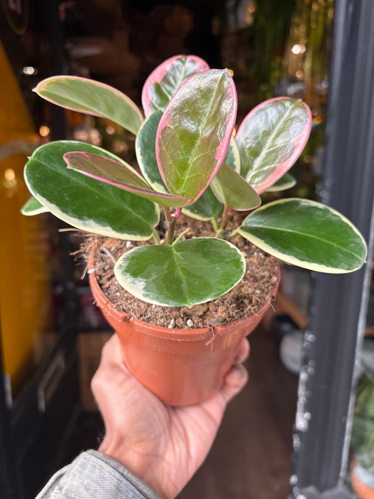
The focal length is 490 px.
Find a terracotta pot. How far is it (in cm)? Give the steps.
Pixel: (175, 351)
Edges: (96, 303), (230, 366)
Size in pixels = √((230 − 96)² + (366 − 303)²) = 148 px
True size ≈ 9.9 cm
Depth = focal length × true size ÷ size in pixels = 490 × 9.9 ÷ 148 = 32.8 cm
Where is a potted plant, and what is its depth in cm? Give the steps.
Pixel: (177, 195)
Edges: (145, 83), (232, 361)
Size in pixels = √((232 − 145)² + (361 − 83)²) = 291 px
True size ≈ 17.6 cm
Depth = focal length × true size ÷ size in pixels = 490 × 17.6 ÷ 291 = 29.6 cm
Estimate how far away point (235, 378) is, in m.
0.418
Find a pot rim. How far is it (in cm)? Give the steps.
Pixel: (163, 329)
Edges: (95, 299), (258, 320)
Size in pixels = √((258 − 95)² + (320 − 299)²) = 164 px
True size ≈ 10.2 cm
Depth = focal length × true size ÷ size in pixels = 490 × 10.2 ÷ 164 = 30.5 cm
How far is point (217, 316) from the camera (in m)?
0.299
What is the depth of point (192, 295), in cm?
24.3
